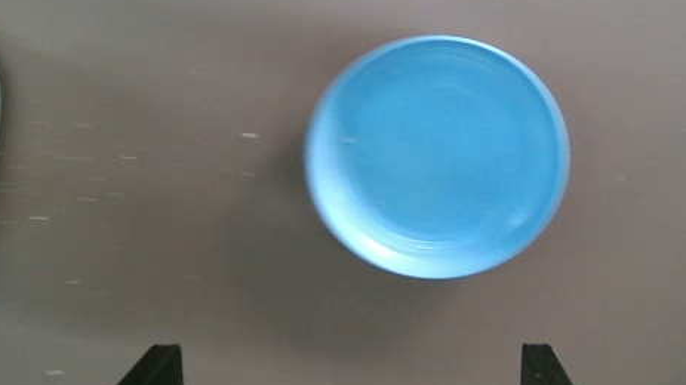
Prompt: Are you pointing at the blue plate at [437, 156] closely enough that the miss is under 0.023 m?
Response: No.

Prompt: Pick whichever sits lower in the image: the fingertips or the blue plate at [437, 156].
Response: The fingertips.

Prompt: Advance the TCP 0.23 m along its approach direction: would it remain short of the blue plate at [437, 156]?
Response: Yes.

